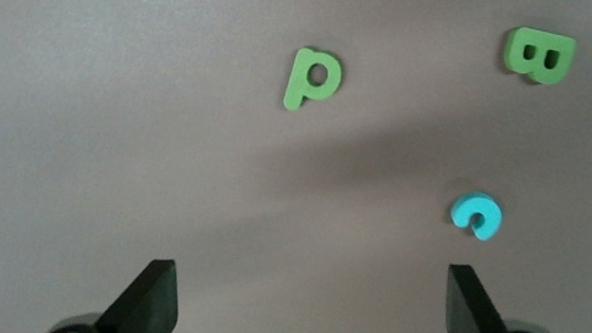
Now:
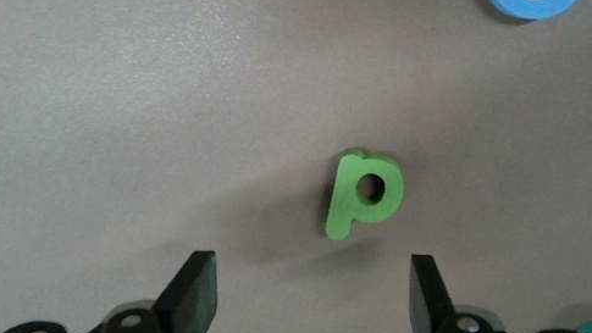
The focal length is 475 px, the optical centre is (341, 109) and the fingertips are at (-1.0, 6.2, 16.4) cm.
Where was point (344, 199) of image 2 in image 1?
[298, 81]
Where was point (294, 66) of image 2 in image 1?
out of view
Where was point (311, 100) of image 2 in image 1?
[281, 8]
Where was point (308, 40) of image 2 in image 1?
out of view
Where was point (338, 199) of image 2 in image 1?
[294, 80]
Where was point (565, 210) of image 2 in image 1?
[455, 106]
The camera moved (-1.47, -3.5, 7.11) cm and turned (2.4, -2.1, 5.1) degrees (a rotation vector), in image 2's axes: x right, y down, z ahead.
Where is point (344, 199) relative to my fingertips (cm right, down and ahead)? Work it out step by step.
Match in image 1: (298, 81)
Lens distortion: small
With the camera's turn undone = (298, 81) rotated by (-2.4, 2.1, -5.1) degrees = (314, 104)
Shift in y = 104 - 199 = -95 px
Pixels from centre = 104 - 109 = -5 px
Depth = (focal length * move down - pixels from centre * move ahead) / shift = (475 * (-3.5) - (-5) * 7.11) / (-95) = (-1662.5 - (-35.55)) / (-95) = -1626.95 / (-95) = 17.1 cm
Right of the camera = (x - centre x) * depth / focal length = (344 - 341) * 17.1 / 475 = 0.1 cm
Down from the camera = (y - centre y) * depth / focal length = (199 - 109) * 17.1 / 475 = 3.2 cm
From the fingertips = (right, down, depth) - fingertips = (0.1, 3.2, 17.1) - (-1.0, 6.2, 16.4) = (1.1, -3.0, 0.7) cm
If I closed now, would that point be between the fingertips? no
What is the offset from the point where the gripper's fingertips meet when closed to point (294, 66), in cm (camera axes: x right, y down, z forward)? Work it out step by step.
Match in image 1: out of view, so can't triangulate
Depth by eye ≈ 16.6 cm
Right of the camera = (x - centre x) * depth / focal length = (294 - 341) * 16.6 / 475 = -1.6 cm
Down from the camera = (y - centre y) * depth / focal length = (66 - 109) * 16.6 / 475 = -1.5 cm
From the fingertips = (right, down, depth) - fingertips = (-1.6, -1.5, 16.6) - (-1.0, 6.2, 16.4) = (-0.6, -7.7, 0.2) cm
If I closed now, would that point be between the fingertips? no
